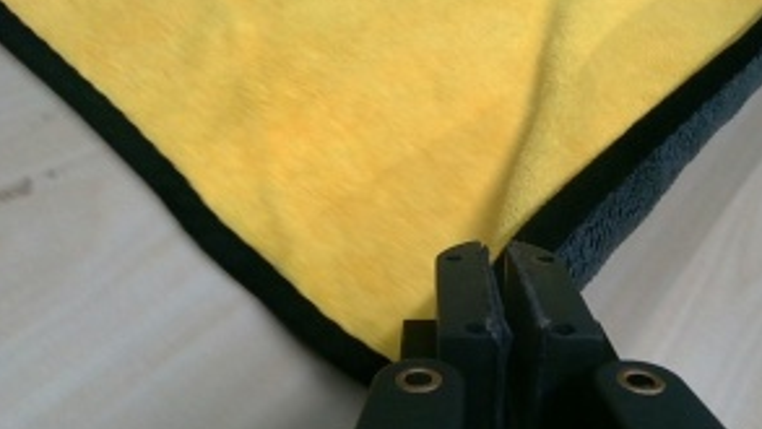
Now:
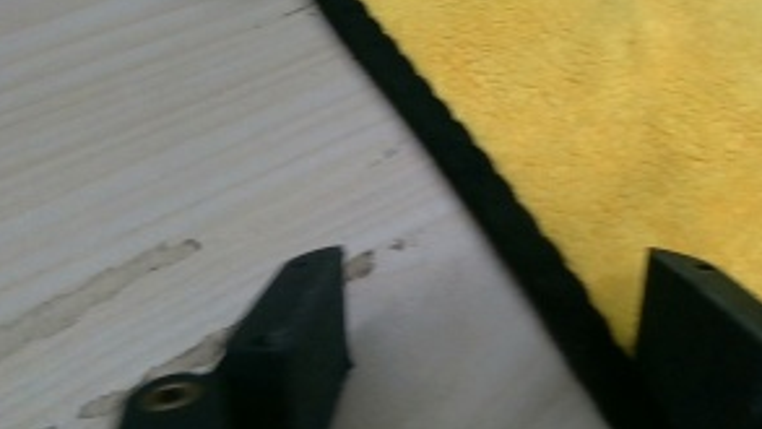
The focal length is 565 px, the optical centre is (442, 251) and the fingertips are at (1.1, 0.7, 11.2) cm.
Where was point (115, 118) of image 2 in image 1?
out of view
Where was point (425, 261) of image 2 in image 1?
[73, 182]
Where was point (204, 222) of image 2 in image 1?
out of view
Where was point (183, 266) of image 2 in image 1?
out of view
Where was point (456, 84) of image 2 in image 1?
[98, 69]
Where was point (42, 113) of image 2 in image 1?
out of view
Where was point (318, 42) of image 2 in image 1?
out of view
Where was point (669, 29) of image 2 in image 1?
[254, 27]
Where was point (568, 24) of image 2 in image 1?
[183, 27]
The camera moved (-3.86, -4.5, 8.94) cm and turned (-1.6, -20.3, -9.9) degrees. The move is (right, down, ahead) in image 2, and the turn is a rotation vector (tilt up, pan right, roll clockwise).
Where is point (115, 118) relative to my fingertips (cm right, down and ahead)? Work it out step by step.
Same point in image 1: out of view, so can't triangulate
Depth ~ 13.9 cm
Right of the camera = (x - centre x) * depth / focal length = (115 - 442) * 13.9 / 565 = -8.0 cm
Down from the camera = (y - centre y) * depth / focal length = (118 - 251) * 13.9 / 565 = -3.3 cm
Offset = (right, down, depth) - fingertips = (-8.0, -3.3, 13.9) - (1.1, 0.7, 11.2) = (-9.1, -4.0, 2.7) cm
Between the fingers? no
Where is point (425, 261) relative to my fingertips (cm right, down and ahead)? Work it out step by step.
Same point in image 1: (73, 182)
Lens distortion: small
Without the rotation = (73, 182) rotated by (1.6, 20.3, 9.9) degrees = (327, 138)
Parallax in y = 138 - 261 = -123 px
Pixels from centre = 138 - 251 = -113 px
Depth = (focal length * move down - pixels from centre * move ahead) / parallax = (565 * (-4.5) - (-113) * 8.94) / (-123) = (-2542.5 - (-1010.22)) / (-123) = -1532.28 / (-123) = 12.5 cm
Right of the camera = (x - centre x) * depth / focal length = (425 - 442) * 12.5 / 565 = -0.4 cm
Down from the camera = (y - centre y) * depth / focal length = (261 - 251) * 12.5 / 565 = 0.2 cm
Offset = (right, down, depth) - fingertips = (-0.4, 0.2, 12.5) - (1.1, 0.7, 11.2) = (-1.5, -0.5, 1.3) cm
Between the fingers? maybe
